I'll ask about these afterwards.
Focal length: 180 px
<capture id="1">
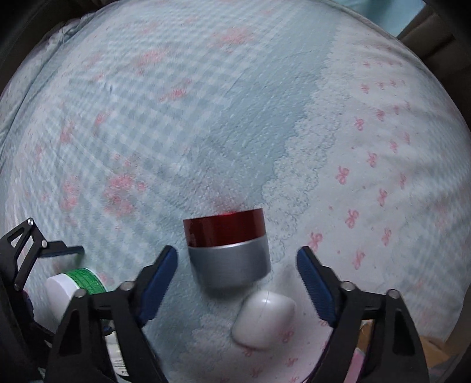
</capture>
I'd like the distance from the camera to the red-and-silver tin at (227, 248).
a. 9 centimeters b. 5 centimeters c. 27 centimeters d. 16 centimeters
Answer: a. 9 centimeters
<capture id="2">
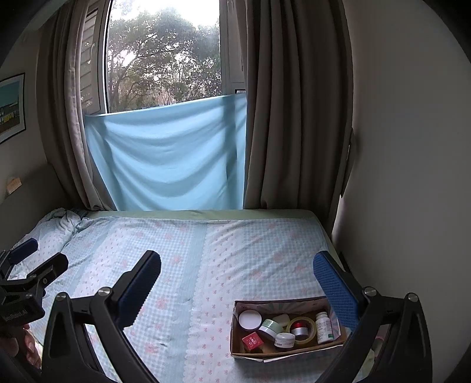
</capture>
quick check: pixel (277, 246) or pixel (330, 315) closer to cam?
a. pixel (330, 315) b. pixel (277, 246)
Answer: a. pixel (330, 315)
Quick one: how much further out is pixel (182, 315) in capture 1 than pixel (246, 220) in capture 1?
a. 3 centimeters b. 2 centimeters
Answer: a. 3 centimeters
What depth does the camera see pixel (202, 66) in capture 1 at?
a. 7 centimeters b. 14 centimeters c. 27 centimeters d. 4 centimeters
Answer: b. 14 centimeters
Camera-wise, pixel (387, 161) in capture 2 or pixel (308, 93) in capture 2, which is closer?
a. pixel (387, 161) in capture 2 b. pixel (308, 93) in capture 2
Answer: a. pixel (387, 161) in capture 2
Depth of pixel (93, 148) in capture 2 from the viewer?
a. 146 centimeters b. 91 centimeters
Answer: b. 91 centimeters
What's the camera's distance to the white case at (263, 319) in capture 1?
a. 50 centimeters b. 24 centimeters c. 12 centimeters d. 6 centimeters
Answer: c. 12 centimeters
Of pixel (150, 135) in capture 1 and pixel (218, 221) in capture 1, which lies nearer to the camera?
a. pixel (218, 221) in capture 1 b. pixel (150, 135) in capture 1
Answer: a. pixel (218, 221) in capture 1
